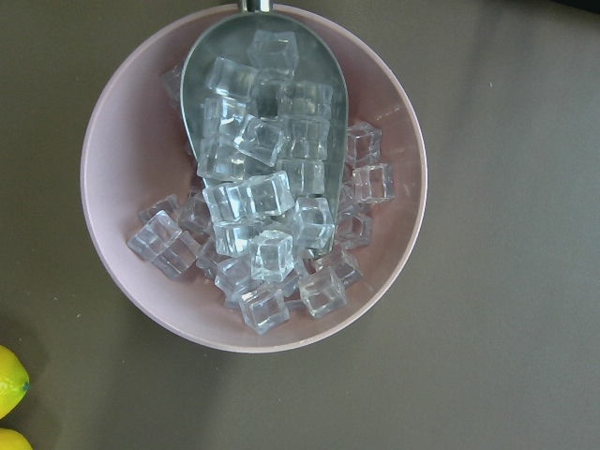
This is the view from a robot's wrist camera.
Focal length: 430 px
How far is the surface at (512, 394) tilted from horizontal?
Roughly 0°.
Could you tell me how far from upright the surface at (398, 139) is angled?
Roughly 11°.
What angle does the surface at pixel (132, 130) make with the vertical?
Roughly 15°.
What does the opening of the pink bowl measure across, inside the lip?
Roughly 19.2 cm.
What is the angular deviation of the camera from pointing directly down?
Roughly 4°.
